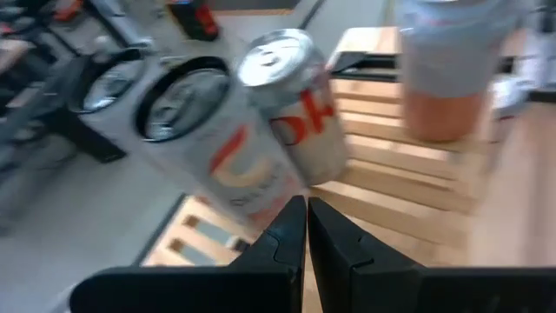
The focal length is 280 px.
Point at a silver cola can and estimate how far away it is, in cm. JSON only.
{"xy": [282, 73], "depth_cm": 16.7}
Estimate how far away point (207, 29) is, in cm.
259.9
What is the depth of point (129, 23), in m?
2.853
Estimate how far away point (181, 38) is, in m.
2.964
